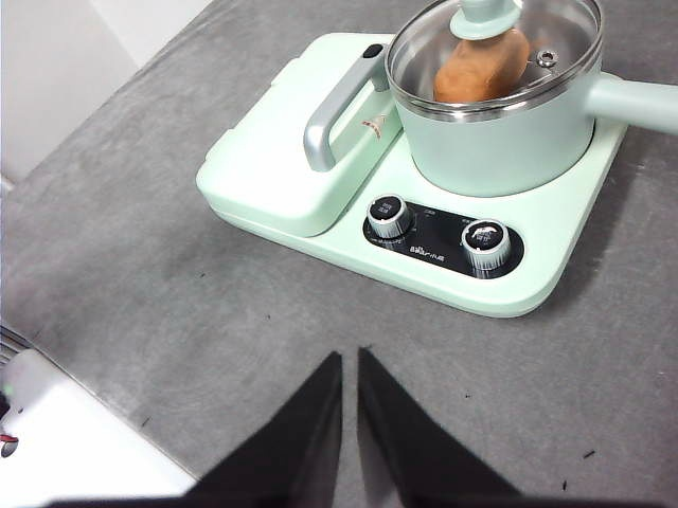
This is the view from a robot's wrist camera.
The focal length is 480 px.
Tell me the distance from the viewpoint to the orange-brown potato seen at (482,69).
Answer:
0.357 m
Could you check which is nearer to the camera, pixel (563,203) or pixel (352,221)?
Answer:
pixel (563,203)
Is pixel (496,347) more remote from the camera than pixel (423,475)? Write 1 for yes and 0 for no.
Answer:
1
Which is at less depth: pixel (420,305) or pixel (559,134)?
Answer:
pixel (559,134)
